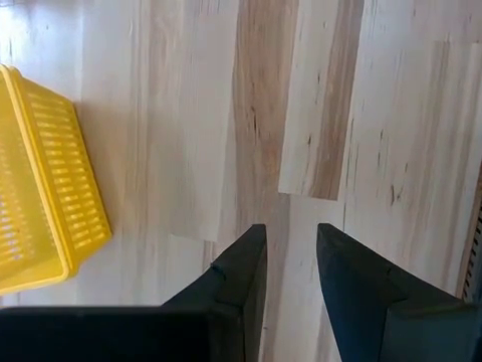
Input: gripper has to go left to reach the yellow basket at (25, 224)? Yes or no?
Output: yes
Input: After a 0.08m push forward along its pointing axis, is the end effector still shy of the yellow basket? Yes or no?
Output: yes
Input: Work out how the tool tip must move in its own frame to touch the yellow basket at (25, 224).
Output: 0.231m left, then 0.080m down, then 0.167m forward
